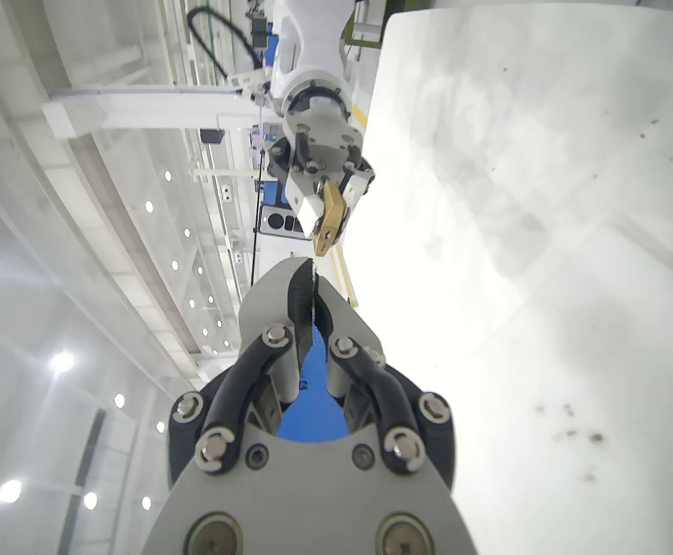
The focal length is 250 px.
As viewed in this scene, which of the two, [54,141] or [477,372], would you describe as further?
[54,141]

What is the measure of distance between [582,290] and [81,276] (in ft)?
16.901

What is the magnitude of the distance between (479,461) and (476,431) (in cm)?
3.3

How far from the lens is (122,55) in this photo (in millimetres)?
3477

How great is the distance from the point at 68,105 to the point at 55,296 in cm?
244.4

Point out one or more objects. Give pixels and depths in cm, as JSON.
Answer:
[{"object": "lock", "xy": [330, 216], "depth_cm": 16.5}]

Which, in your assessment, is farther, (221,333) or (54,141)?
(221,333)

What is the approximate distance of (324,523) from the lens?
47mm

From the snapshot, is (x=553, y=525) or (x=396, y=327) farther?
(x=396, y=327)

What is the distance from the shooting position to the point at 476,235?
281 mm

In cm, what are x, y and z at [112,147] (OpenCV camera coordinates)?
(-312.7, -202.9, 362.7)

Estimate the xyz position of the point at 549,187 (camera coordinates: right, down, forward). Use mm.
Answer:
(192, -77, 197)

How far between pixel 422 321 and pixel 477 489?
8.52 inches

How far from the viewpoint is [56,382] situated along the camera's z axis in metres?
3.120

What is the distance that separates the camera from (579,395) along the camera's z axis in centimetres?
17.3

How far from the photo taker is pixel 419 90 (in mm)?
375

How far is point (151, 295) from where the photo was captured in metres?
4.764

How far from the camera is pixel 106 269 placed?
4.153m
